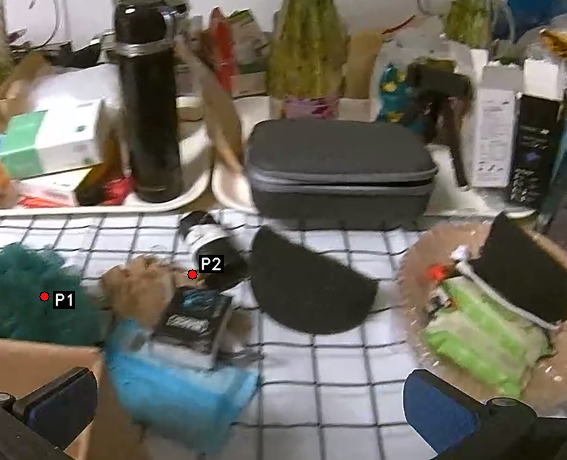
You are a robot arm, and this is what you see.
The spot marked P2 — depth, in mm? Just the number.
457
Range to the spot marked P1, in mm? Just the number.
324
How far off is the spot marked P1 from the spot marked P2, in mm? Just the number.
162
